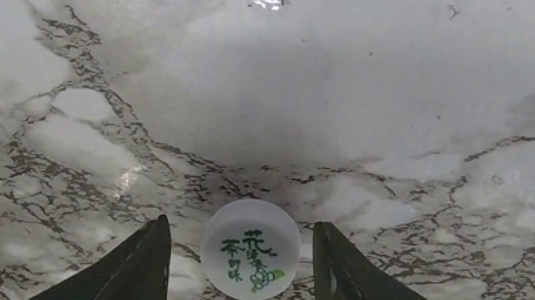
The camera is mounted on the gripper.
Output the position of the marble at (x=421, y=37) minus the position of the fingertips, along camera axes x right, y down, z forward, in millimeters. (48, -53, -5)
